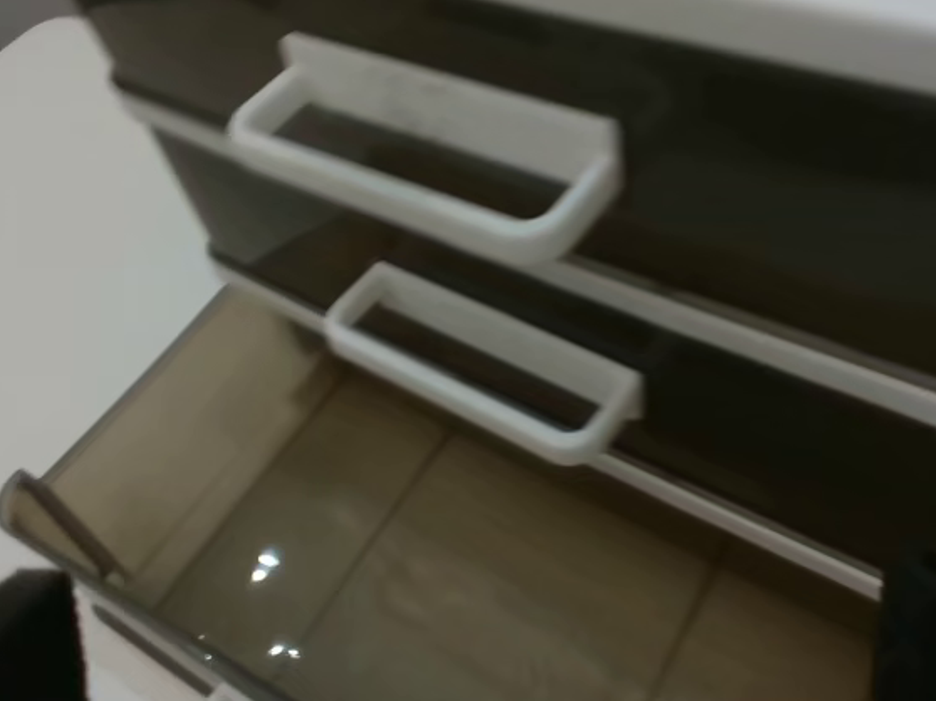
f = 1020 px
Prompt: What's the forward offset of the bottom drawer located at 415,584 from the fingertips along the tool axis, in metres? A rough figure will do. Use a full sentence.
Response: Counting only the direction the gripper points, the bottom drawer located at 415,584 is ahead of the jaw tips by 0.27 m.

